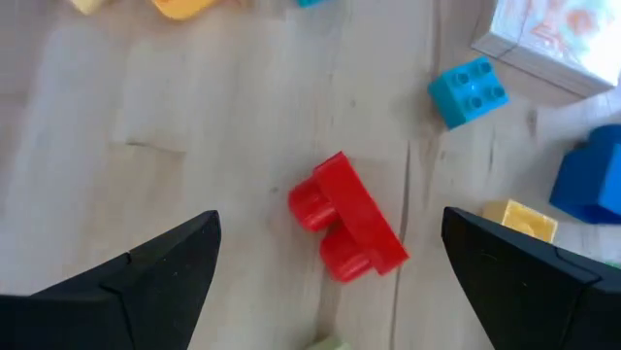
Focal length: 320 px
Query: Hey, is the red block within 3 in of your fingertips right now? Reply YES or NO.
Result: YES.
